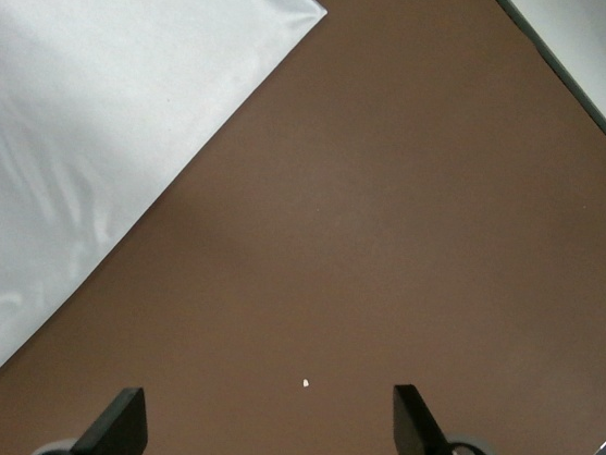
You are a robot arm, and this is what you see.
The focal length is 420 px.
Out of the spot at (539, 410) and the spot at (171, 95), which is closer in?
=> The spot at (171, 95)
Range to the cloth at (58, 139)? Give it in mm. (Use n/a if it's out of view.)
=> 474 mm
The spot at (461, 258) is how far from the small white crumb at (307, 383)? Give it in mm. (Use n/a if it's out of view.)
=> 268 mm
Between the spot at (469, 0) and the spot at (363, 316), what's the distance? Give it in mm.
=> 419 mm
